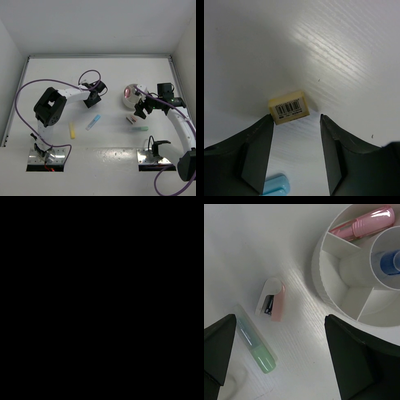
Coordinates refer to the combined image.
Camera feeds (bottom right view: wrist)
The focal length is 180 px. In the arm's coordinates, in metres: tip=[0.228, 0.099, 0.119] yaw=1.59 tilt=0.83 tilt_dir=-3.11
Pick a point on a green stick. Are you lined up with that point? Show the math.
Green stick: pixel (256, 345)
Spot straight below the gripper: (281, 306)
Error right in the image ~ -0.042 m
Error up in the image ~ -0.064 m
Image right, in the arm's axes = (cos(yaw), sin(yaw)) = (cos(1.59), sin(1.59)) = (-0.019, 1.000)
Image up, in the arm's axes = (-sin(yaw), cos(yaw)) = (-1.000, -0.019)
Move = error right * image right + error up * image up = -0.042 * (-0.019, 1.000) + (-0.064) * (-1.000, -0.019) = (0.065, -0.041) m
New position = tip + move = (0.228, 0.099) + (0.065, -0.041) = (0.293, 0.058) m
Distance to move = sqrt(0.065**2 + (-0.041)**2) = 0.077 m
Lined up (within 0.02 m)? 0.077 >= 0.02, so no
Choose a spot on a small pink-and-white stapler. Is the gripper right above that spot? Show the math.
Small pink-and-white stapler: pixel (273, 300)
Spot straight below the gripper: (281, 306)
Error right in the image ~ -0.013 m
Error up in the image ~ 0.009 m
Image right, in the arm's axes = (cos(yaw), sin(yaw)) = (cos(1.59), sin(1.59)) = (-0.019, 1.000)
Image up, in the arm's axes = (-sin(yaw), cos(yaw)) = (-1.000, -0.019)
Move = error right * image right + error up * image up = -0.013 * (-0.019, 1.000) + 0.009 * (-1.000, -0.019) = (-0.009, -0.013) m
New position = tip + move = (0.228, 0.099) + (-0.009, -0.013) = (0.219, 0.086) m
Distance to move = sqrt((-0.009)**2 + (-0.013)**2) = 0.016 m
Lined up (within 0.02 m)? 0.016 < 0.02, so yes
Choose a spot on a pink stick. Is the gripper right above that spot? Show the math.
Pink stick: pixel (365, 222)
Spot straight below the gripper: (281, 306)
Error right in the image ~ 0.104 m
Error up in the image ~ 0.108 m
Image right, in the arm's axes = (cos(yaw), sin(yaw)) = (cos(1.59), sin(1.59)) = (-0.019, 1.000)
Image up, in the arm's axes = (-sin(yaw), cos(yaw)) = (-1.000, -0.019)
Move = error right * image right + error up * image up = 0.104 * (-0.019, 1.000) + 0.108 * (-1.000, -0.019) = (-0.110, 0.102) m
New position = tip + move = (0.228, 0.099) + (-0.110, 0.102) = (0.118, 0.201) m
Distance to move = sqrt((-0.110)**2 + 0.102**2) = 0.150 m
Lined up (within 0.02 m)? 0.150 >= 0.02, so no
